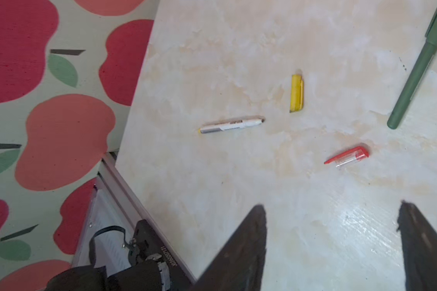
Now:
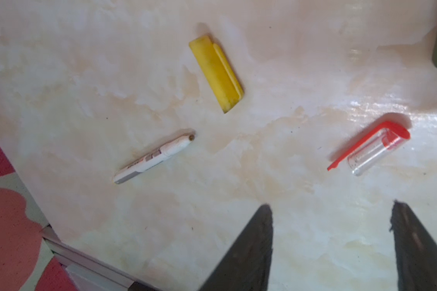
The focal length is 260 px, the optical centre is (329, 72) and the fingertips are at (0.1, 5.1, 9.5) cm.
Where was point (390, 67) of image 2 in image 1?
[371, 121]
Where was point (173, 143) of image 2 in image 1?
[251, 120]
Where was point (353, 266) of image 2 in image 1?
[309, 242]
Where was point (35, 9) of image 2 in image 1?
[226, 30]
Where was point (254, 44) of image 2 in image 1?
[319, 88]
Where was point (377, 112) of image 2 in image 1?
[358, 140]
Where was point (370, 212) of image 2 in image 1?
[334, 201]
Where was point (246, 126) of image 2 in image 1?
[294, 126]
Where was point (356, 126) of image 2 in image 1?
[346, 144]
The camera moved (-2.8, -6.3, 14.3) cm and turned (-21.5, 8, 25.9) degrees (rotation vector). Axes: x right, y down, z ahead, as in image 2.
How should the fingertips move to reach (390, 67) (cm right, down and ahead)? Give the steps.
Match in image 1: (371, 121)
Lens distortion: small
Corrected for the turn = (371, 121) rotated by (21.5, -8, -25.9) degrees = (330, 10)
Shift in x = 330 - 390 = -60 px
Pixels from centre = 330 - 329 = 1 px
Depth = (focal length * move right - pixels from centre * move ahead) / shift = (260 * (-2.8) - 1 * 14.3) / (-60) = (-728 - 14.3) / (-60) = -742.3 / (-60) = 12.4 cm
Right of the camera = (x - centre x) * depth / focal length = (390 - 329) * 12.4 / 260 = 2.9 cm
Down from the camera = (y - centre y) * depth / focal length = (67 - 72) * 12.4 / 260 = -0.2 cm
From the fingertips = (right, down, depth) - fingertips = (2.9, -0.2, 12.4) - (0.1, 5.1, 9.5) = (2.8, -5.3, 2.9) cm
Between the fingers? no
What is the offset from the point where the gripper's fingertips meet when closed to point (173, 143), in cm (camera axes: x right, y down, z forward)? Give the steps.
Match in image 1: (251, 120)
Lens distortion: small
Corrected for the turn = (251, 120) rotated by (21.5, -8, -25.9) degrees = (221, 63)
Shift in y = 63 - 143 = -80 px
Pixels from centre = 63 - 72 = -9 px
Depth = (focal length * move down - pixels from centre * move ahead) / shift = (260 * (-6.3) - (-9) * 14.3) / (-80) = (-1638 - (-128.7)) / (-80) = -1509.3 / (-80) = 18.9 cm
Right of the camera ~ -11.4 cm
Down from the camera ~ 4.8 cm
From the fingertips = (right, down, depth) - fingertips = (-11.4, 4.8, 18.9) - (0.1, 5.1, 9.5) = (-11.5, -0.3, 9.4) cm
Between the fingers? no
